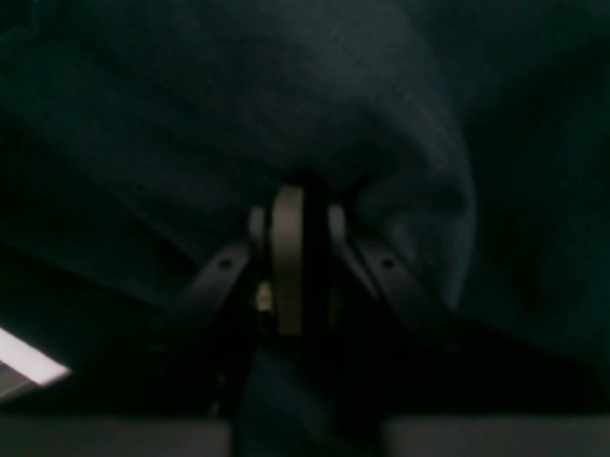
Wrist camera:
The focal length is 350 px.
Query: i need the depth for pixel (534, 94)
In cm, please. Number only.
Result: 10.7
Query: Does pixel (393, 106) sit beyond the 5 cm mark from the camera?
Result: Yes.
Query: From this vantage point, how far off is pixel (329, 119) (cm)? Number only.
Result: 10.8
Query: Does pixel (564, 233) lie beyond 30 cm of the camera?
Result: No.
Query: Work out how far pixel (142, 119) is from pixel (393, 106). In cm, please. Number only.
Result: 8.5
